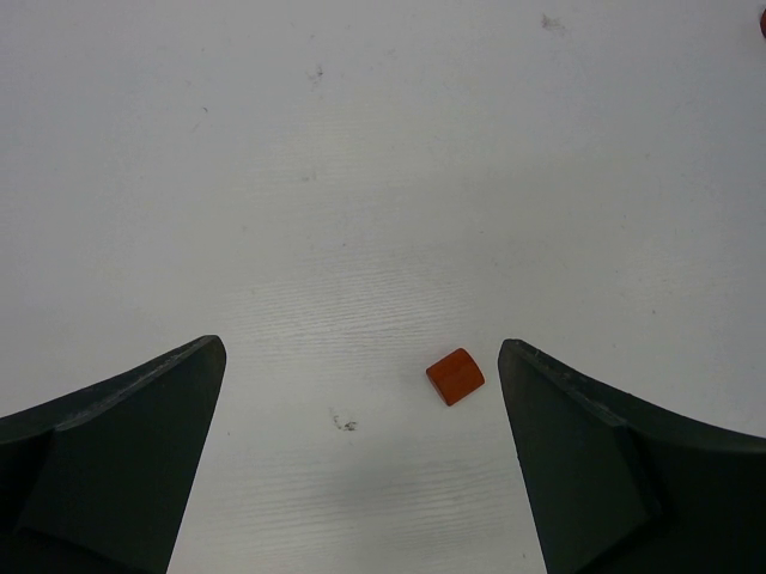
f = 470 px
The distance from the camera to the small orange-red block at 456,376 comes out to 31 centimetres.
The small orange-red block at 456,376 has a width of 3 centimetres.
